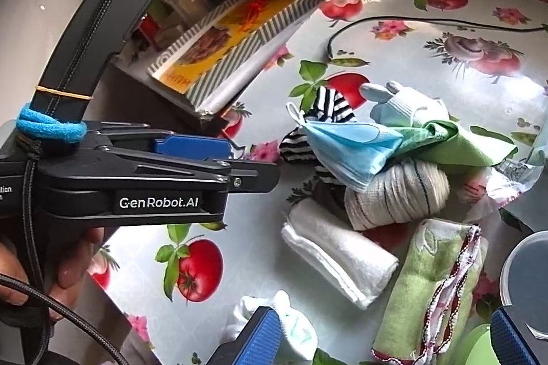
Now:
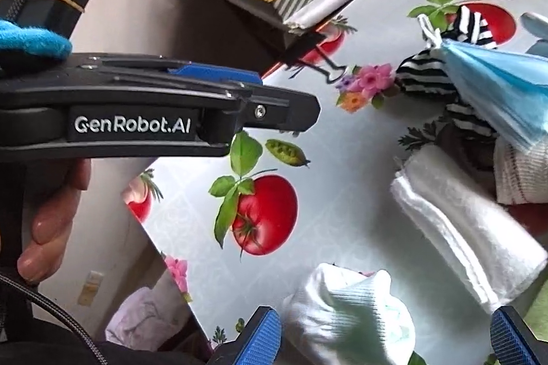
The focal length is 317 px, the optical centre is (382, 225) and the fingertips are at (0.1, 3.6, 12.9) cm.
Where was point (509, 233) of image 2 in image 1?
[364, 249]
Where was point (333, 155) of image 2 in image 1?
[242, 218]
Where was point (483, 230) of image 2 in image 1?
[345, 251]
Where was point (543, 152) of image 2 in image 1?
[376, 188]
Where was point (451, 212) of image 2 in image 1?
[322, 243]
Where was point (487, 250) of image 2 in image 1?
[350, 264]
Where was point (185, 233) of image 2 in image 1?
[140, 295]
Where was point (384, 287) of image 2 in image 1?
[287, 304]
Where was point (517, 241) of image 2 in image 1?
[370, 253]
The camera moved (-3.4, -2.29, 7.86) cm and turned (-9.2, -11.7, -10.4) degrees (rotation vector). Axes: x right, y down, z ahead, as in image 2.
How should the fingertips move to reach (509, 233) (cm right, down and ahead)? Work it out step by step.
Same point in image 1: (364, 249)
Lens distortion: too large to triangulate
Depth ≈ 16.4 cm
Right of the camera ≈ 7.0 cm
Down from the camera ≈ 0.5 cm
Offset = (right, down, depth) - fingertips = (7.0, 0.5, 16.4) - (0.1, 3.6, 12.9) = (6.9, -3.1, 3.5) cm
Between the fingers? no
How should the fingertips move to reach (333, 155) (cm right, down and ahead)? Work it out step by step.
Same point in image 1: (242, 218)
Lens distortion: too large to triangulate
Depth ≈ 23.9 cm
Right of the camera ≈ -3.8 cm
Down from the camera ≈ -5.4 cm
Offset = (right, down, depth) - fingertips = (-3.8, -5.4, 23.9) - (0.1, 3.6, 12.9) = (-3.9, -9.0, 11.0) cm
Between the fingers? no
